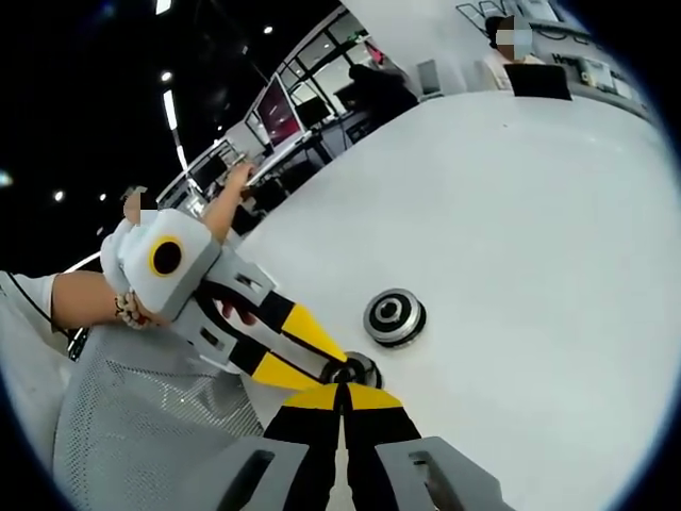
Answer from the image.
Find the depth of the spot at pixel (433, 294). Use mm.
About 164mm

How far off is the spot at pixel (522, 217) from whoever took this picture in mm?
About 157mm

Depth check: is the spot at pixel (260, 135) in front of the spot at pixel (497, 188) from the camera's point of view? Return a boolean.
False

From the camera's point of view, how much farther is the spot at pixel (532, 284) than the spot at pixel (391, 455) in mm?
About 72mm

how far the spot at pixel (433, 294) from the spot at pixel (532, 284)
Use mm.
About 80mm

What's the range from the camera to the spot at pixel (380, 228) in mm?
About 259mm

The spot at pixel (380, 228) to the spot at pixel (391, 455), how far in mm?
About 237mm

